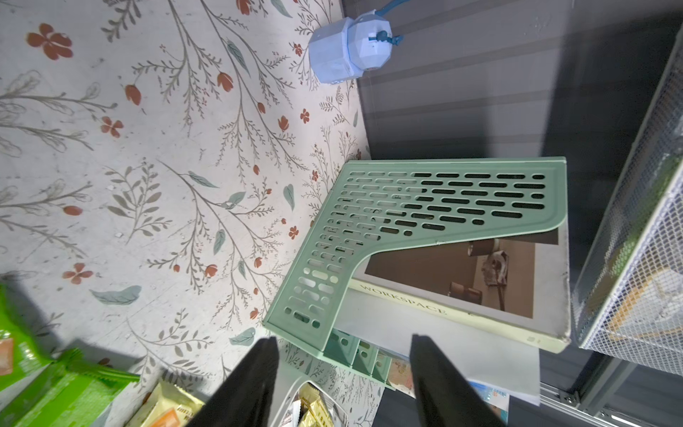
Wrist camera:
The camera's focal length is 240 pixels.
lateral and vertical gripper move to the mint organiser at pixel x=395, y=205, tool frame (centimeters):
7.0 right, 4.3 down
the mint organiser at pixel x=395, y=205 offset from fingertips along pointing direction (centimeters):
21.9
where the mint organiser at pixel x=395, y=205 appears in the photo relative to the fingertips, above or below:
above
